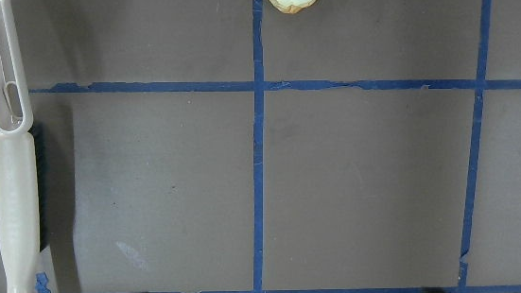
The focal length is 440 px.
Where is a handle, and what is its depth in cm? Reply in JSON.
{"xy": [14, 167], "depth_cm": 42.0}
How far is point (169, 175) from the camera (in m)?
0.48
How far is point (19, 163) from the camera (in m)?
0.42
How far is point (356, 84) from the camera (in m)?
0.46
